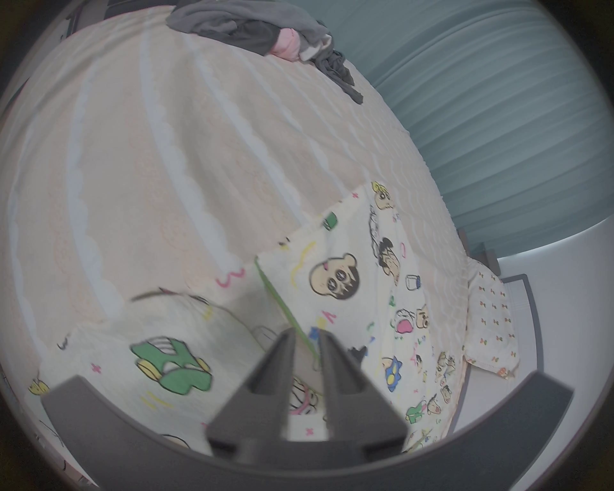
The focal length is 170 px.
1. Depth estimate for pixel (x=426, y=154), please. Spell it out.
Ninety-four centimetres.
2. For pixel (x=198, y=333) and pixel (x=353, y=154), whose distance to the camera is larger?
Pixel (x=353, y=154).
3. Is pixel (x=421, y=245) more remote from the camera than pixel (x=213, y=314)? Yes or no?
Yes.
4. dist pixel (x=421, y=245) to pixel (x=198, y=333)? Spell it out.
Thirty-seven centimetres.
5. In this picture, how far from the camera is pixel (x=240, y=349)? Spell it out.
Nine centimetres.
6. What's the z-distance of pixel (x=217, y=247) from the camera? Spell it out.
Ten centimetres.
